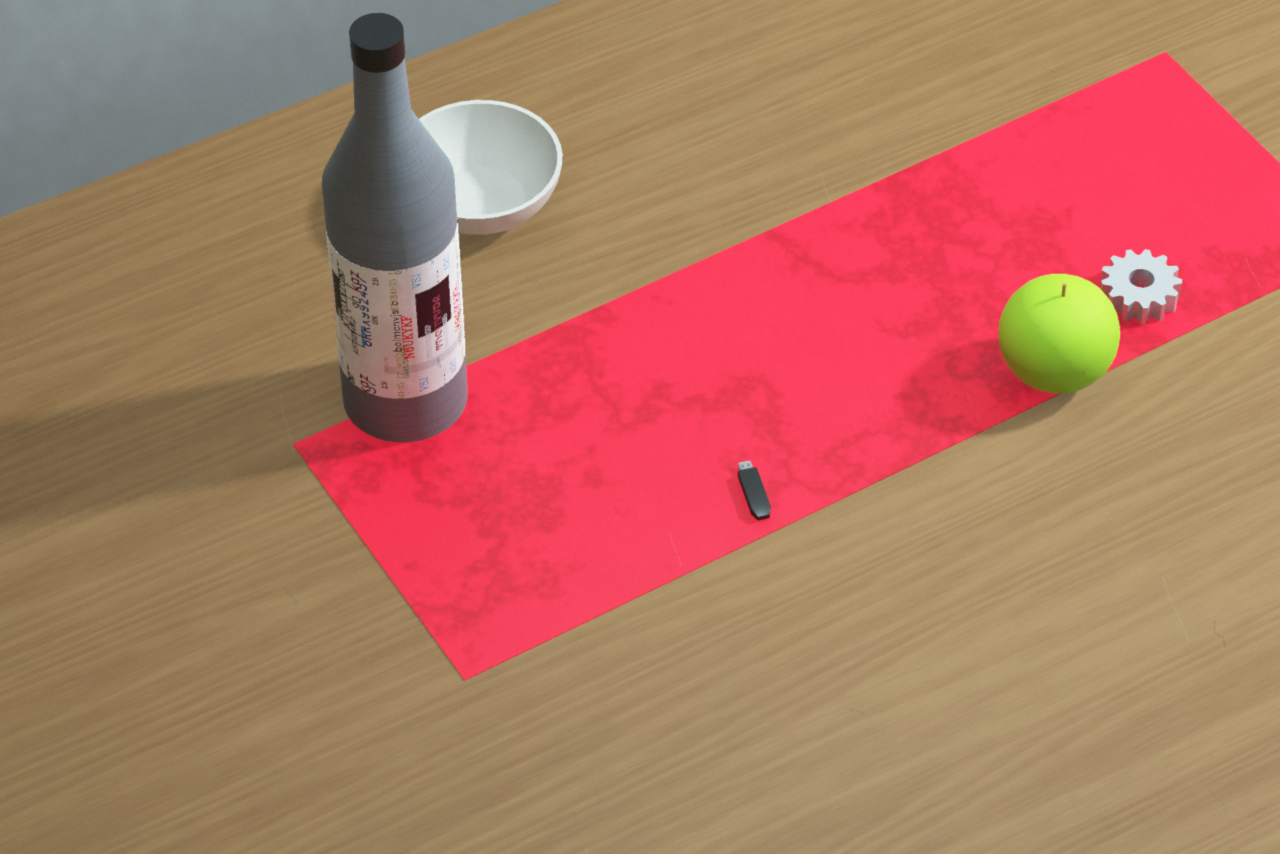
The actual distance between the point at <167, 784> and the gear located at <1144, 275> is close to 69 centimeters.
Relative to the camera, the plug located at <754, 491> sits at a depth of 224 centimeters.
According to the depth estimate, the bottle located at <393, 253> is 216 centimeters from the camera.
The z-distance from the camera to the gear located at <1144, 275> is 235 centimeters.
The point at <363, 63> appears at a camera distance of 208 centimeters.
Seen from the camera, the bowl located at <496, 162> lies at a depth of 243 centimeters.
